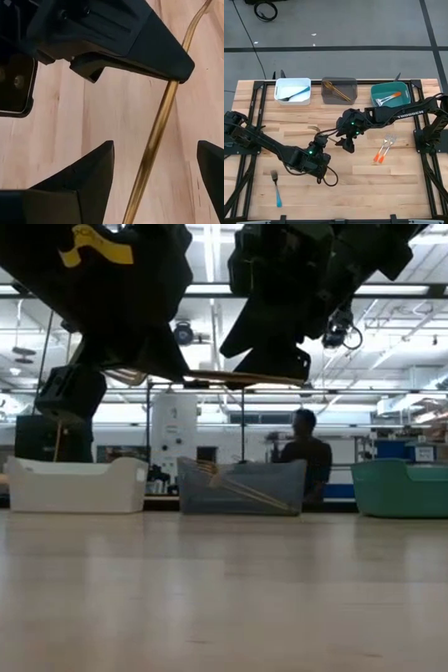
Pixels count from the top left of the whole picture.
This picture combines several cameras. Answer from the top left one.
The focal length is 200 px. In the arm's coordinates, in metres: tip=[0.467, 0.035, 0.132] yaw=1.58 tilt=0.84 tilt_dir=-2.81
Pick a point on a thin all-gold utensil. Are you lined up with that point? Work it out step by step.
Thin all-gold utensil: at (161, 118)
Where the gripper would land if it went straight down: (162, 149)
Offset right in the picture ≈ 0.001 m
Offset up in the picture ≈ 0.017 m
Picture right, in the arm's axes = (cos(yaw), sin(yaw)) = (cos(1.58), sin(1.58)) = (-0.009, 1.000)
Picture up, in the arm's axes = (-sin(yaw), cos(yaw)) = (-1.000, -0.009)
Move = offset right × picture right + offset up × picture up = 0.001 × (-0.009, 1.000) + 0.017 × (-1.000, -0.009) = (-0.017, 0.001) m
Goal = tip + move = (0.467, 0.035) + (-0.017, 0.001) = (0.450, 0.036) m
Distance to move = √((-0.017)² + 0.001²) = 0.017 m
Lined up (within 0.02 m)? 0.017 < 0.02, so yes
